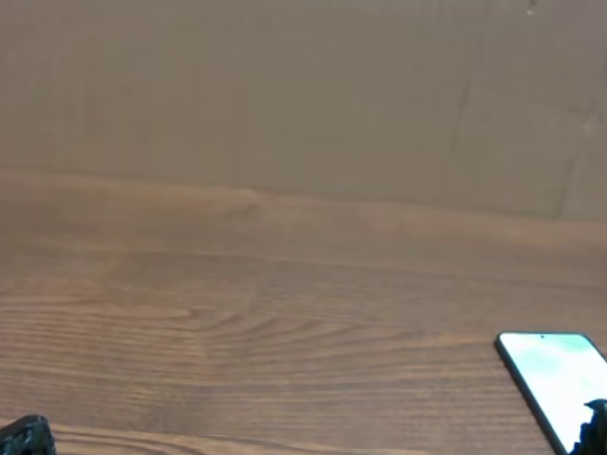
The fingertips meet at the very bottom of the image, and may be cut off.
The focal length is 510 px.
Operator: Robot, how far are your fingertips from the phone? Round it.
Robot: 33 centimetres.
